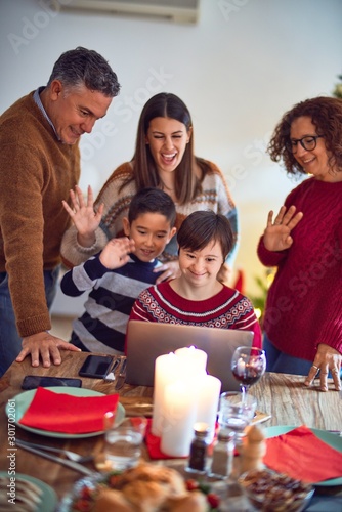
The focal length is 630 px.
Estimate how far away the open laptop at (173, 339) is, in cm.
152.8
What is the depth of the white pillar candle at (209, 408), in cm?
129.2
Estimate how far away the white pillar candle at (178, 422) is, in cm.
123.1
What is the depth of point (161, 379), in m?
1.304
